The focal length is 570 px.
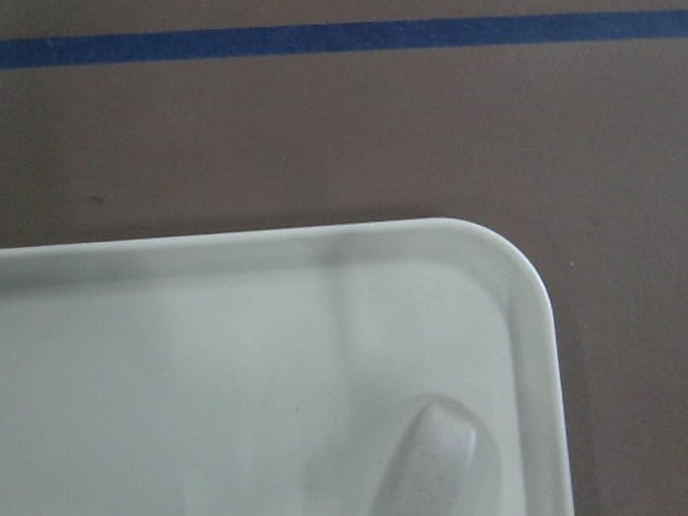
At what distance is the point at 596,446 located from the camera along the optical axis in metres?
0.183

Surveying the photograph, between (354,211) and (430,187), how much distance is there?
2.6 cm

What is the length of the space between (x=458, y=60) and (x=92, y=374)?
15.5cm

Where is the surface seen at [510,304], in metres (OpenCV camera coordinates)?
(0.053, 0.015, 0.182)

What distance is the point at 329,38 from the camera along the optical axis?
0.191 m

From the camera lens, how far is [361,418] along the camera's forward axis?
17.7cm

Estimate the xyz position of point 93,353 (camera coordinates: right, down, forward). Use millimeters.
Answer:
(-77, 29, 174)

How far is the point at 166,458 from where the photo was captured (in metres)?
0.172

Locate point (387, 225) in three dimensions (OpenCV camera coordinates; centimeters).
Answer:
(1.4, -1.0, 17.8)

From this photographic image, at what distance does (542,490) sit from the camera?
0.179 m

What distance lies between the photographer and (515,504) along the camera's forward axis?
178 mm

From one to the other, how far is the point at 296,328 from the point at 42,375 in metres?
0.079

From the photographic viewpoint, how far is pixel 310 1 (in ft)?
0.630

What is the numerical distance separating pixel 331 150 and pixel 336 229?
0.028 metres

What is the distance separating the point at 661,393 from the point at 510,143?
0.095 metres

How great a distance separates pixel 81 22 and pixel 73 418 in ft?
0.419

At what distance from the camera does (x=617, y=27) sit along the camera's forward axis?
198 millimetres

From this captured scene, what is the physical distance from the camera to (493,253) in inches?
7.09
